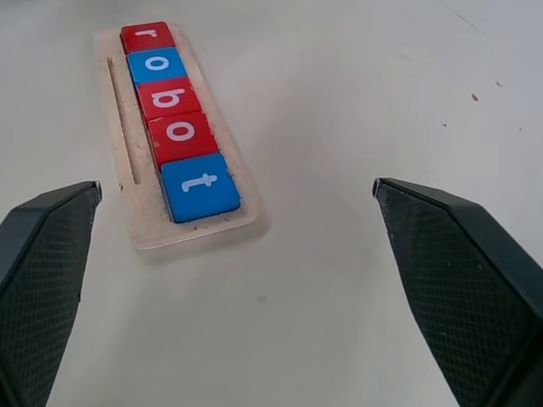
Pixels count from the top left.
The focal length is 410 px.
What would you say the width of the red square tile @ column 181, row 135 is (inches)?
around 1.2 in
Need depth of the small blue square block @ column 199, row 186 from the camera. Measure in inches.
around 7.6 in
Please work out how wide the small blue square block @ column 199, row 186 is. Measure in inches.
around 1.3 in
How far apart are the small blue square block @ column 199, row 186 and the red square tile @ column 181, row 135 in real space, point to point (inches)?
around 1.3 in
